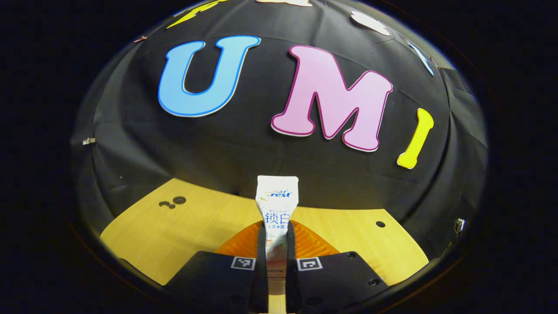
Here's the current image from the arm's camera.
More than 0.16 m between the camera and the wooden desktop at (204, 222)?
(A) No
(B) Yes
B
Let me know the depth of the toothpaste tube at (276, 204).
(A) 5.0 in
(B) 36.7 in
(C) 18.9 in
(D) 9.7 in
A
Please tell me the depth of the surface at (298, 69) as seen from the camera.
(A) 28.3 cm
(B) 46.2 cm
A
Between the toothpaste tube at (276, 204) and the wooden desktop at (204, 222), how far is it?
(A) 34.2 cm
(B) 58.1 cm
A
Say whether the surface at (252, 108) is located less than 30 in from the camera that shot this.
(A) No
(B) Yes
B
